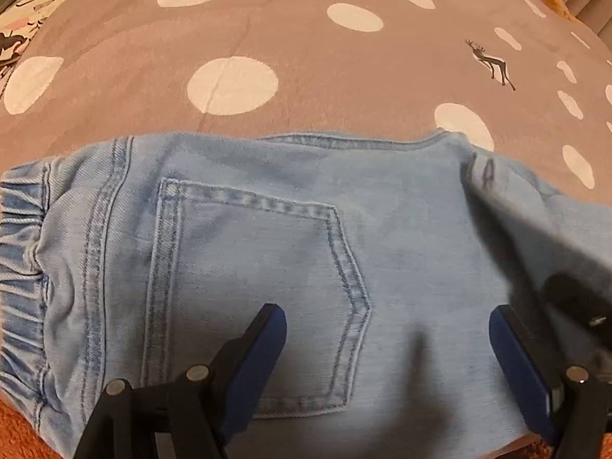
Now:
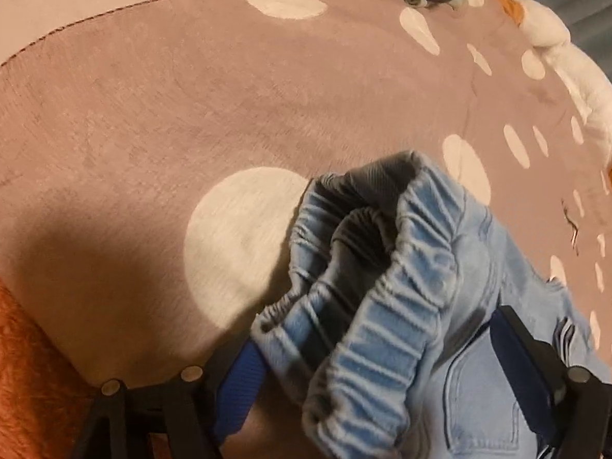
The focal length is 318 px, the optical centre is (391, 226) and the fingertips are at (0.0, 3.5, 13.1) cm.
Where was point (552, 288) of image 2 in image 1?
[415, 146]
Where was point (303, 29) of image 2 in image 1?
[47, 98]
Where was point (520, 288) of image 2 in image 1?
[287, 179]
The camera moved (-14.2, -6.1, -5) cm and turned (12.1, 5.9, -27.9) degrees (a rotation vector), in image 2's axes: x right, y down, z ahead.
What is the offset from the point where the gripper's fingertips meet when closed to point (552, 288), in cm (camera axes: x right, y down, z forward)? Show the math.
Match in image 1: (415, 146)
Lens distortion: too large to triangulate
Estimated depth ≈ 26.5 cm
Right of the camera ≈ 15.1 cm
Down from the camera ≈ 5.8 cm
Offset = (right, down, depth) − fingertips = (15.1, 5.8, 26.5) − (0.0, 3.5, 13.1) = (15.1, 2.3, 13.4) cm
If I closed now, would that point be between the fingertips? no
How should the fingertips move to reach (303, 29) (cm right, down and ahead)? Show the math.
Match in image 1: (47, 98)
Lens distortion: too large to triangulate
Estimated depth ≈ 16.1 cm
Right of the camera ≈ -5.4 cm
Down from the camera ≈ -11.9 cm
Offset = (right, down, depth) − fingertips = (-5.4, -11.9, 16.1) − (0.0, 3.5, 13.1) = (-5.4, -15.4, 3.0) cm
If I closed now, would that point be between the fingertips? no
